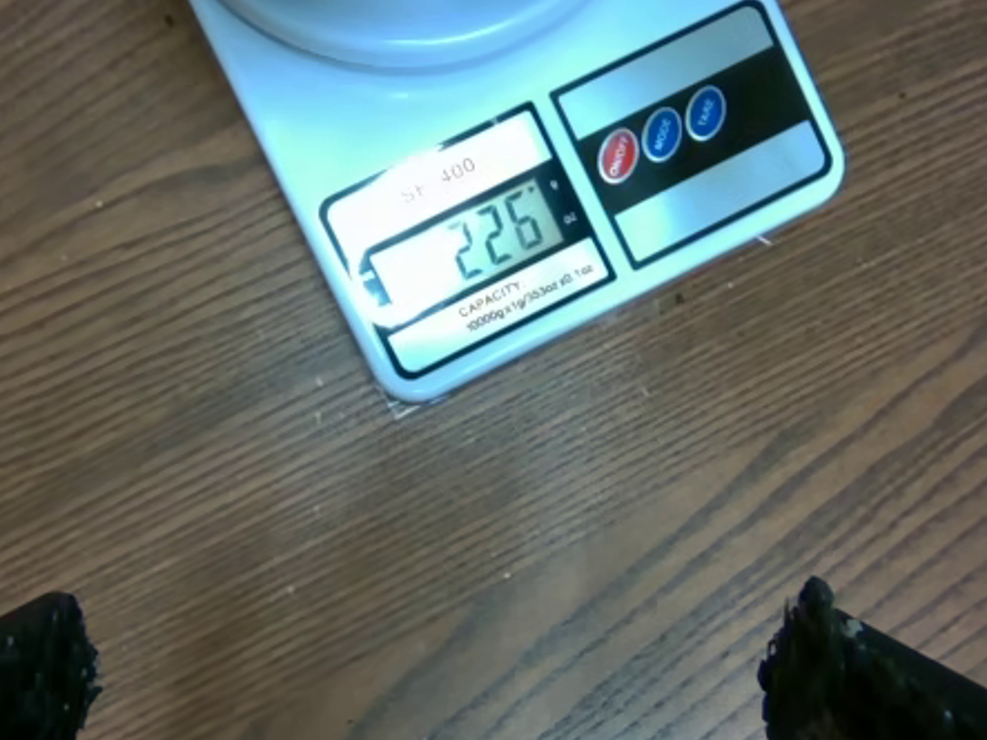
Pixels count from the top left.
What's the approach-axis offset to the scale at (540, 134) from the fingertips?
That'd be 144 millimeters.

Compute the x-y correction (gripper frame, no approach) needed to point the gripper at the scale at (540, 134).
Move the gripper 27 millimeters right and 45 millimeters up.

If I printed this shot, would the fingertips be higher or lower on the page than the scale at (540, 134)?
In the shot, the fingertips appear lower than the scale at (540, 134).

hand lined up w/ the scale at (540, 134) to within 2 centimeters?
No.

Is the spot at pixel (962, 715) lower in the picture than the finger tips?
Yes.

